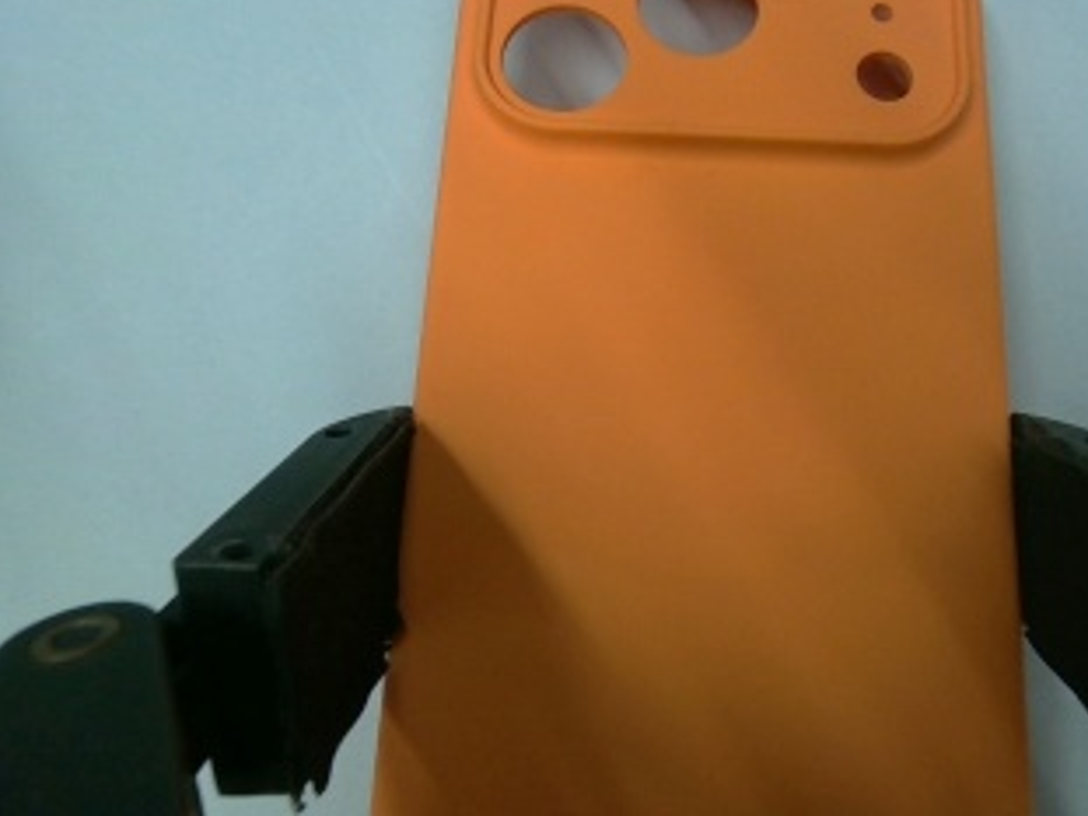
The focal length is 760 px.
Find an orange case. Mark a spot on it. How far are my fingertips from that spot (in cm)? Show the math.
Where the fingertips would meet: pixel (690, 440), depth ≈ 11.2 cm
Orange case: pixel (715, 632), depth ≈ 7.8 cm
Forward = object depth − fingertip depth = 7.8 − 11.2 = -3.4 cm
Right of the fingertips ≈ 0.0 cm
Down from the fingertips ≈ 1.8 cm
Distance = √(forward² + right² + down²) = √((-3.4)² + 0.0² + 1.8²) = 3.8 cm
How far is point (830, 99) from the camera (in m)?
0.09
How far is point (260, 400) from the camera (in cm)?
11.6
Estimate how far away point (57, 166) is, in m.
0.13
